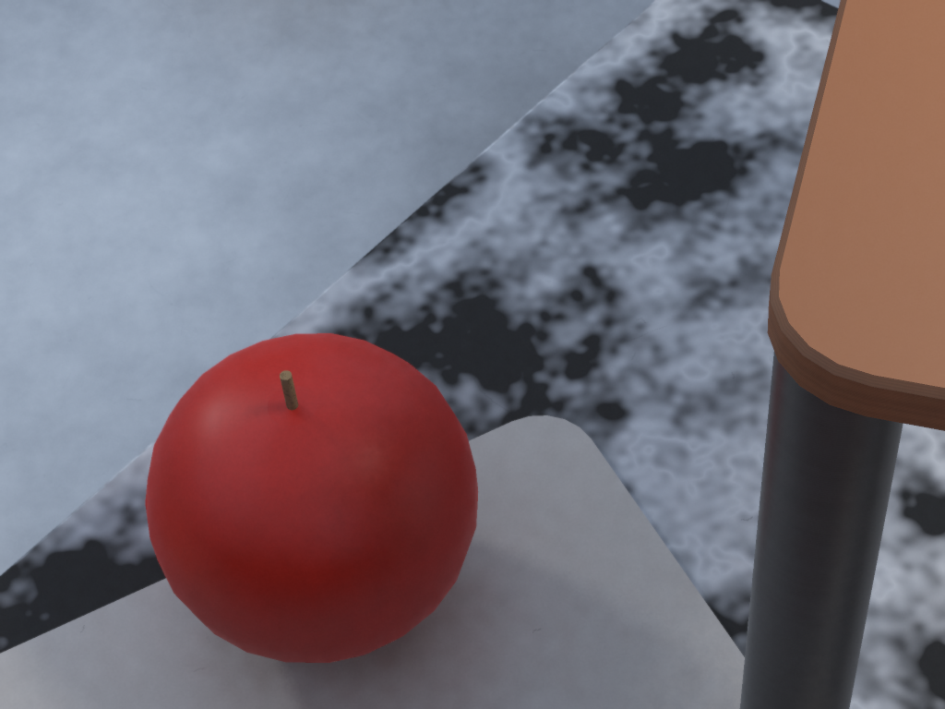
- depth at the spot at pixel column 159, row 577 (cm): 45.6
- depth at the spot at pixel column 344, row 589 (cm): 39.3
- camera range gap the spot at pixel column 59, row 374 over the spot at pixel column 174, row 544 (cm): 114.5
- sensor-to-spot at pixel column 400, row 374 distance (cm): 41.2
- closest between the spot at pixel column 2, row 622 and the spot at pixel column 874, row 561: spot at pixel column 874, row 561
